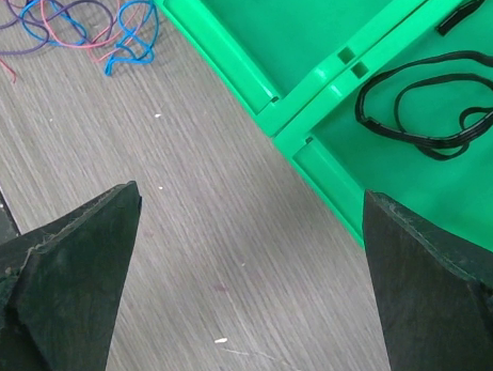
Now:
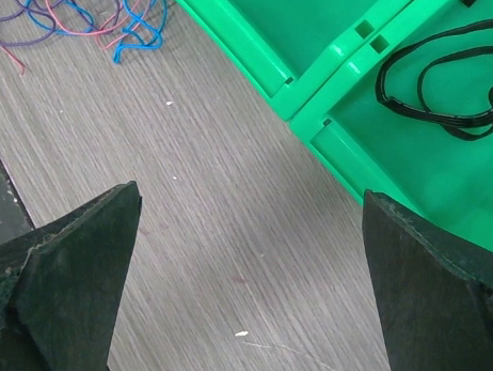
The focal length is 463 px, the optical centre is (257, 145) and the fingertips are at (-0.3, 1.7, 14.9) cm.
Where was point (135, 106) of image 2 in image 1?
[124, 117]
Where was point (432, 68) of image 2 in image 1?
[408, 92]
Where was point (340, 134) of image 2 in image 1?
[321, 151]
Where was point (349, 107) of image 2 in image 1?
[330, 126]
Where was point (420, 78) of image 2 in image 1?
[397, 101]
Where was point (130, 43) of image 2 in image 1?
[122, 56]
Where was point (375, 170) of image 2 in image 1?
[352, 186]
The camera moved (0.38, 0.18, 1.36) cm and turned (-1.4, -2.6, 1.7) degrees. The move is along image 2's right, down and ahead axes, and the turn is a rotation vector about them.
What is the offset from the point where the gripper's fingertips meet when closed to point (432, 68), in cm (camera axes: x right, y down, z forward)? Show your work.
In image 1: (408, 92)
Lens distortion: small
Corrected for the turn = (408, 92) rotated by (1.4, 2.6, -1.7) degrees = (430, 75)
Disparity in y = 75 − 68 = 7 px, too small to triangulate
Depth ≈ 27.6 cm
Right of the camera = (x − centre x) × depth ÷ focal length = (432 − 257) × 27.6 ÷ 463 = 10.4 cm
Down from the camera = (y − centre y) × depth ÷ focal length = (68 − 145) × 27.6 ÷ 463 = -4.6 cm
From the fingertips = (right, down, depth) − fingertips = (10.4, -4.6, 27.6) − (-0.3, 1.7, 14.9) = (10.7, -6.3, 12.7) cm
If I closed now, would that point be between the fingertips? no
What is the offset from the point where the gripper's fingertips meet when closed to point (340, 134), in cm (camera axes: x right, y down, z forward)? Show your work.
In image 1: (321, 151)
Lens distortion: small
Corrected for the turn = (321, 151) rotated by (1.4, 2.6, -1.7) degrees = (343, 137)
Disparity in x = 343 − 340 = 3 px, too small to triangulate
Depth ≈ 24.3 cm
Right of the camera = (x − centre x) × depth ÷ focal length = (340 − 257) × 24.3 ÷ 463 = 4.4 cm
Down from the camera = (y − centre y) × depth ÷ focal length = (134 − 145) × 24.3 ÷ 463 = -0.6 cm
From the fingertips = (right, down, depth) − fingertips = (4.4, -0.6, 24.3) − (-0.3, 1.7, 14.9) = (4.7, -2.3, 9.4) cm
If I closed now, would that point be between the fingertips? no
